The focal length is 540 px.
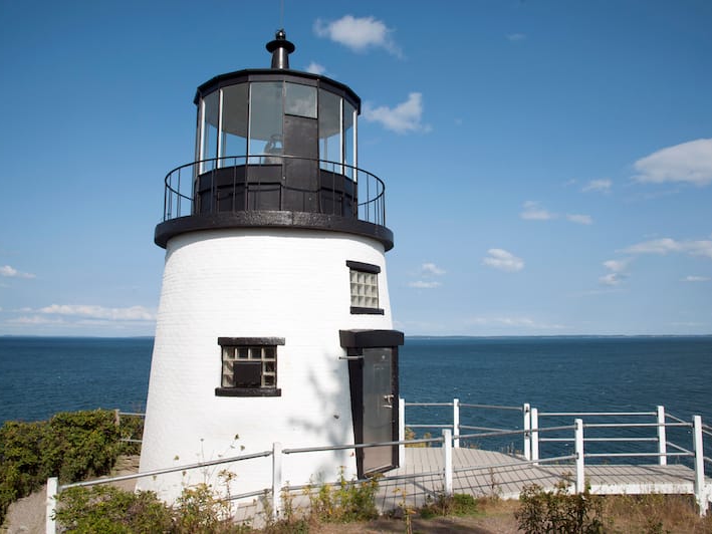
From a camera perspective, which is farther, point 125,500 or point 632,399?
point 632,399

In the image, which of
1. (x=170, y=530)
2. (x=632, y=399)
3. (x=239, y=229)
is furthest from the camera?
(x=632, y=399)

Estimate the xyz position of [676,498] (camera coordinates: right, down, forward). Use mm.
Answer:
(5605, 4048, 9392)

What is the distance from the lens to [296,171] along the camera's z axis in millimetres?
10182

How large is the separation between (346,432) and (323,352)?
1.54 meters

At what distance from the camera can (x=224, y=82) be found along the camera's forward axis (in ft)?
34.2

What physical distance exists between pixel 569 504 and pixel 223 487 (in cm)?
572

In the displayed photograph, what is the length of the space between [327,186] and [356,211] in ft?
3.14

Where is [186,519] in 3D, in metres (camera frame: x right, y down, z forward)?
(-2.11, 3.13, 6.68)

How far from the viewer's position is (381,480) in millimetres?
9664

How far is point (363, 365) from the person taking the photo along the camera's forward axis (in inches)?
401

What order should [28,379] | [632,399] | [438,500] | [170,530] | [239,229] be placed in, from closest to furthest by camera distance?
[170,530]
[438,500]
[239,229]
[632,399]
[28,379]

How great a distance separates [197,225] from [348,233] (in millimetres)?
2832

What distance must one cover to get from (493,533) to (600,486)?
11.2ft

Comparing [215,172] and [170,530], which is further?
[215,172]

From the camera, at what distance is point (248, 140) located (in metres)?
10.0

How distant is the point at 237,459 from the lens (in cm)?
740

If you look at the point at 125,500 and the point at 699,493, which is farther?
the point at 699,493

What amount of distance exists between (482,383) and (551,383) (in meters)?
7.44

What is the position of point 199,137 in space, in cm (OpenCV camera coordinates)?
(-318, -264, 1092)

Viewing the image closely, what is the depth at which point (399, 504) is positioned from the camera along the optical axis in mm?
8226

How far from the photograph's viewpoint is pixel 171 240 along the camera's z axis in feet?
35.3

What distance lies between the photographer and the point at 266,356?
9.53m
